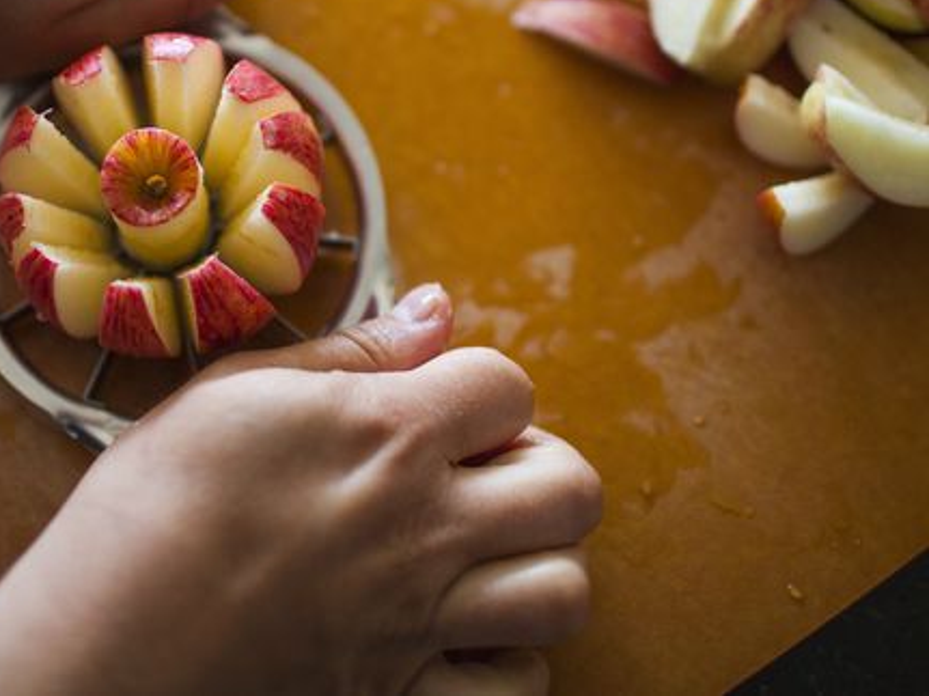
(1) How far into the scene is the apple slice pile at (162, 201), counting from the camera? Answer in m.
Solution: 0.422 m
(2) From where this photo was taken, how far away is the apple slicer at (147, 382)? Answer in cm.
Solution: 45.1 cm
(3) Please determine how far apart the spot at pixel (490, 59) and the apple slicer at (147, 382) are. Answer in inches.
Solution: 4.9 in
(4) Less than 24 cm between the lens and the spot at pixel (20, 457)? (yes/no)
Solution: no
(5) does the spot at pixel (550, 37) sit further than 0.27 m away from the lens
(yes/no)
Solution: yes
